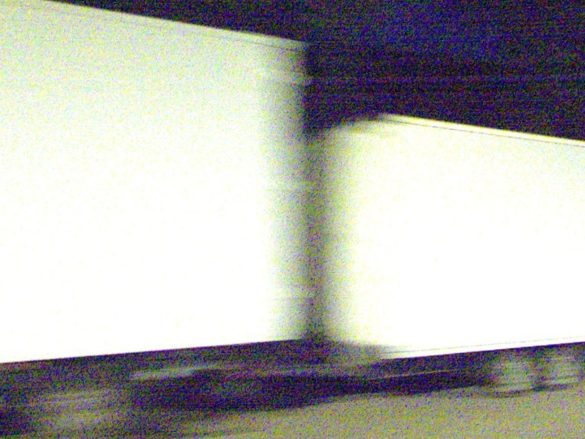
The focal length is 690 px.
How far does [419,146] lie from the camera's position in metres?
6.66

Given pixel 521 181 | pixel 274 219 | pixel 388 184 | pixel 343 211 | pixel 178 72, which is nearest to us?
pixel 178 72

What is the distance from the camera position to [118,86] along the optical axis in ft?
16.9

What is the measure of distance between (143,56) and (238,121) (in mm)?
892

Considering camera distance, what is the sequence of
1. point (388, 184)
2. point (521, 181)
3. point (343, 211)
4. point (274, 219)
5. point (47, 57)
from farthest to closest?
point (521, 181) → point (343, 211) → point (388, 184) → point (274, 219) → point (47, 57)

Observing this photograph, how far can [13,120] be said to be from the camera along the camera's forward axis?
187 inches

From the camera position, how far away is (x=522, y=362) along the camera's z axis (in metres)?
7.58

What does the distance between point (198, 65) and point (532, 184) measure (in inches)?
157

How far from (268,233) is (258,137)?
2.52 ft

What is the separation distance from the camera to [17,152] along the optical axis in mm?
4752

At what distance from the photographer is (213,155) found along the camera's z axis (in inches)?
218

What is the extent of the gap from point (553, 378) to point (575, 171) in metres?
2.27

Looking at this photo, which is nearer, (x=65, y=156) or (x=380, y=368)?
(x=65, y=156)

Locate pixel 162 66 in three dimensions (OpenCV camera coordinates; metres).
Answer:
(-0.99, -1.12, 5.34)

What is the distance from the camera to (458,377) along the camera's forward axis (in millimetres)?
8169

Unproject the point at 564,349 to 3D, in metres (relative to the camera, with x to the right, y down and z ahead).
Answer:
(3.11, 1.44, 7.92)

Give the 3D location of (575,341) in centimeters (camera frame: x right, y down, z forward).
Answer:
(327, 136, 803)

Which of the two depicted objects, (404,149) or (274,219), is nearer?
(274,219)

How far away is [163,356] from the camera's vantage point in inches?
229

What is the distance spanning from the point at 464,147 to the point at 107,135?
11.9 ft

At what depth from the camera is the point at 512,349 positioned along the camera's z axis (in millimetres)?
7545

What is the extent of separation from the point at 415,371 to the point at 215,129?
4.38 meters

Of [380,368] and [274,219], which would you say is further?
[380,368]
